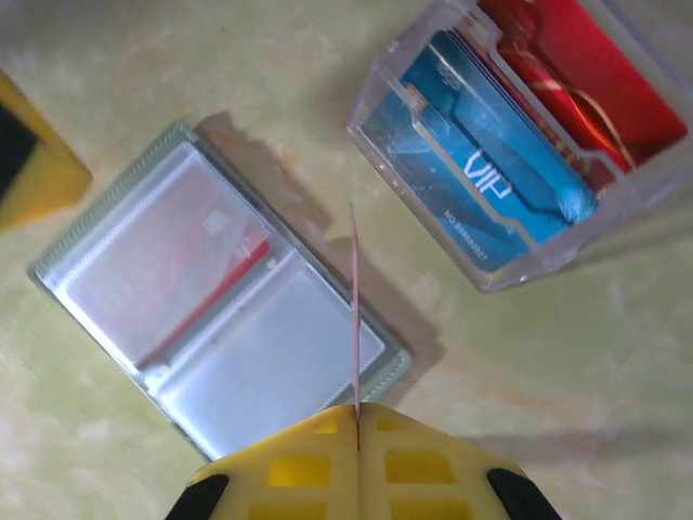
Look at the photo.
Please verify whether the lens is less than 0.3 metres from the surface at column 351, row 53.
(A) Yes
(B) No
(A) Yes
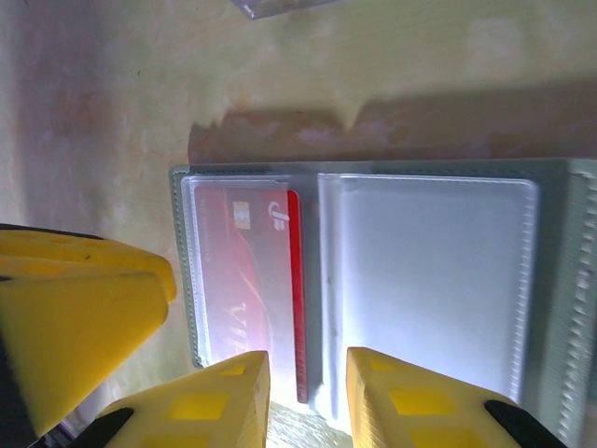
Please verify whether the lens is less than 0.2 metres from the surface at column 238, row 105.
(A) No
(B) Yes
(B) Yes
